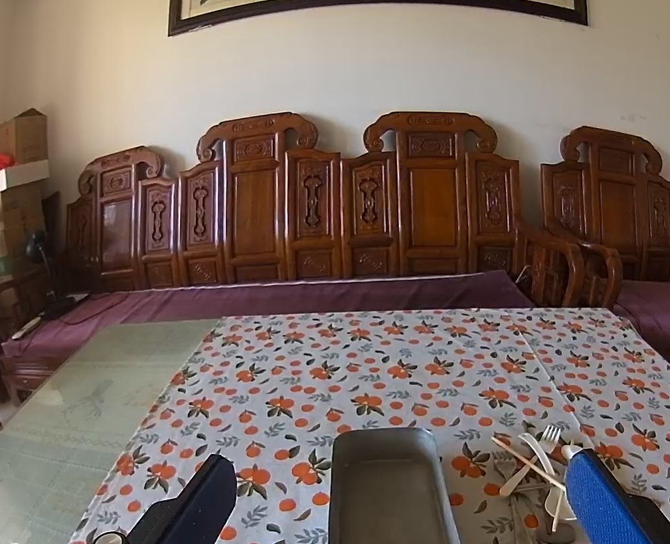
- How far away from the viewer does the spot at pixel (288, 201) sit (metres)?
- roughly 1.613 m
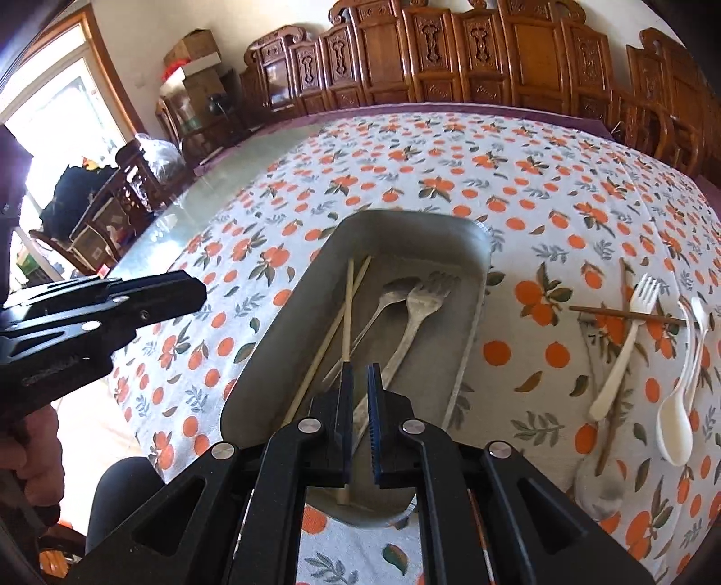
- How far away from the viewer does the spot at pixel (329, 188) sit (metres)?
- roughly 0.381 m
